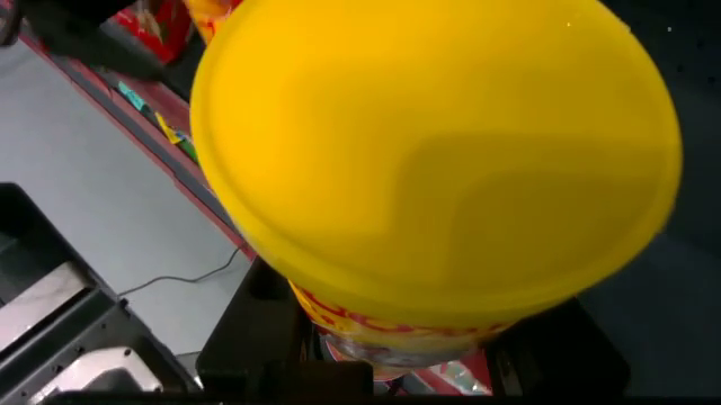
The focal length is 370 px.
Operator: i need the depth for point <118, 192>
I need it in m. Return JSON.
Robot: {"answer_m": 1.436}
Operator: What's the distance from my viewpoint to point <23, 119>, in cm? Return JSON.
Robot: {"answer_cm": 164.3}
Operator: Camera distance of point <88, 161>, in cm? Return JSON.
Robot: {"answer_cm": 151.3}
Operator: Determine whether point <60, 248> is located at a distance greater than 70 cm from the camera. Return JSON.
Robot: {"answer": false}
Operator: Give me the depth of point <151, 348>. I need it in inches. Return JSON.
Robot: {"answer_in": 16.6}
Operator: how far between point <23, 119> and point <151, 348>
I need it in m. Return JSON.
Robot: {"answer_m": 1.834}
